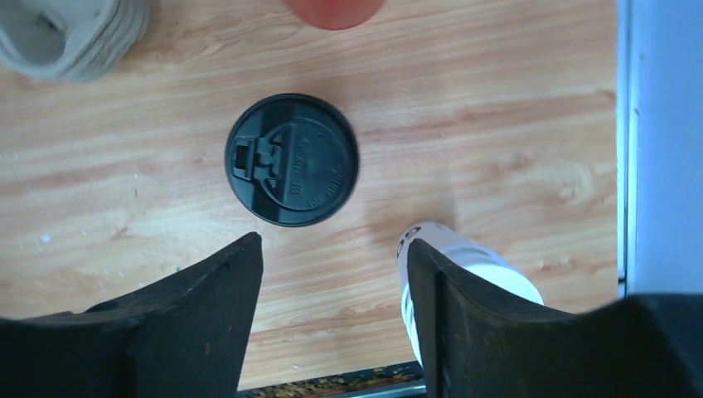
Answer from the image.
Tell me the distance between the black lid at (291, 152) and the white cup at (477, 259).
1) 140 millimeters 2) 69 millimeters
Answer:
1
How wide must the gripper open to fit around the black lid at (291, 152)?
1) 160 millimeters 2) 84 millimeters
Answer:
2
